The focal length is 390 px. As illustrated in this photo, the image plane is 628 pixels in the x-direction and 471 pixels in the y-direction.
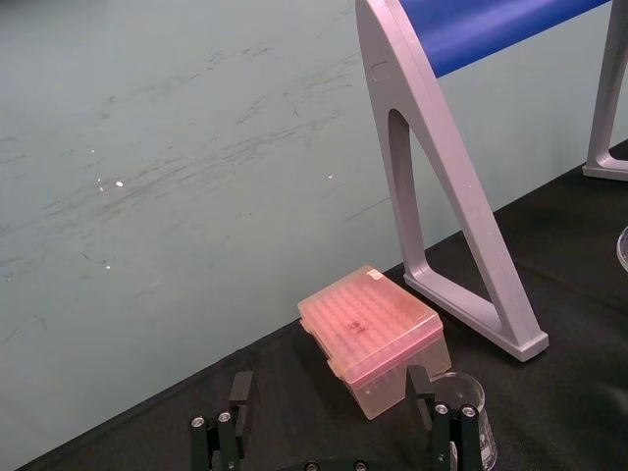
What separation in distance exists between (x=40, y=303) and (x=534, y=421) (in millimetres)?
710

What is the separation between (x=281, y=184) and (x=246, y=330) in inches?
11.18

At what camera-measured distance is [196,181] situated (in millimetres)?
643

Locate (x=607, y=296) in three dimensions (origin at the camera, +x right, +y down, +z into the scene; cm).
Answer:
(20.7, 4.4, 27.5)

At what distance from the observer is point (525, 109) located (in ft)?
2.539

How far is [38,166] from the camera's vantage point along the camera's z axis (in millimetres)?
575

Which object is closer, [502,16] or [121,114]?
[502,16]

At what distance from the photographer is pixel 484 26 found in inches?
10.41

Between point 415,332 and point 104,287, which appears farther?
point 104,287

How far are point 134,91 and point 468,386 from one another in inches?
23.57

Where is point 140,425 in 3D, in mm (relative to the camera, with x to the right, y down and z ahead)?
(-170, 183, 372)

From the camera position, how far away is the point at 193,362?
0.728 meters

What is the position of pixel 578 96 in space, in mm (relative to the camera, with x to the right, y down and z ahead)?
(541, -289, 799)

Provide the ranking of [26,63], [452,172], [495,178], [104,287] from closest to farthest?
[452,172] → [26,63] → [104,287] → [495,178]

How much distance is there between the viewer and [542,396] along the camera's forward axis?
0.235m

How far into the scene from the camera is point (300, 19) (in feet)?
2.037

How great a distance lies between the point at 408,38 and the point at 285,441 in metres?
0.296

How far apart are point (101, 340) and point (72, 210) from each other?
9.31 inches

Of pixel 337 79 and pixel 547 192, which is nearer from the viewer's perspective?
pixel 547 192

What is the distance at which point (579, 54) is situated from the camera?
0.762m

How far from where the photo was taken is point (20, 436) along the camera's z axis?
2.272 feet

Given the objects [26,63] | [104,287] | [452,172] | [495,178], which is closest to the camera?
[452,172]

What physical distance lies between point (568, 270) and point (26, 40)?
71.1 centimetres
